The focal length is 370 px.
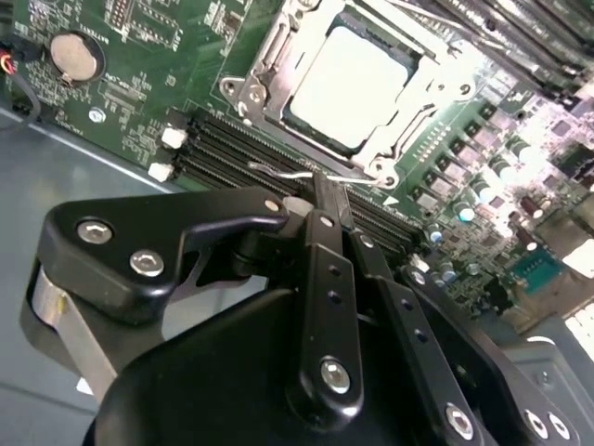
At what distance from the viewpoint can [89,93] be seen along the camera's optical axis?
0.582 feet

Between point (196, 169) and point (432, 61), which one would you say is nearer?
point (432, 61)

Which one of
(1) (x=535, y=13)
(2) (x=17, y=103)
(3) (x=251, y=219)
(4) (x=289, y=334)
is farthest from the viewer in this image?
(2) (x=17, y=103)

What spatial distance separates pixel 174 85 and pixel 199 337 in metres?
0.143

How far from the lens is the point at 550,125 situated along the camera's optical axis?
0.176m

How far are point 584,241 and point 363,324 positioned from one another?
15.6cm

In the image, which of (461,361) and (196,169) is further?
(196,169)

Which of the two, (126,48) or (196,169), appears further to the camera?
(196,169)

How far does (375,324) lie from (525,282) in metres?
0.179

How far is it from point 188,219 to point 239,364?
0.039 metres

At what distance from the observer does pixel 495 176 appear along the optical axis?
0.190m

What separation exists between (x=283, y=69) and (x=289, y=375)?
0.135 meters

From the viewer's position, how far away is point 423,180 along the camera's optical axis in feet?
0.640

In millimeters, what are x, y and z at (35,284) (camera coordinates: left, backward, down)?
(54, -76, 13)

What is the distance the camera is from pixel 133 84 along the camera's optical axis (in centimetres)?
17.4

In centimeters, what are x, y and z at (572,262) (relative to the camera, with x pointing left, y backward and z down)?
(-14.0, -18.5, 2.1)

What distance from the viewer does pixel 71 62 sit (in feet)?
0.538

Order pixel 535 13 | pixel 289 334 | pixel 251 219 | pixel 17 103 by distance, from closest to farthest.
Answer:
pixel 289 334, pixel 251 219, pixel 535 13, pixel 17 103

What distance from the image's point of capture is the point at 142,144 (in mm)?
191

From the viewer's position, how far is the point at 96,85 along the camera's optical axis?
0.175 m

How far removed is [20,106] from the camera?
174mm

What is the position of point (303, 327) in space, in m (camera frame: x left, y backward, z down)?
(-0.001, -0.071, 0.020)
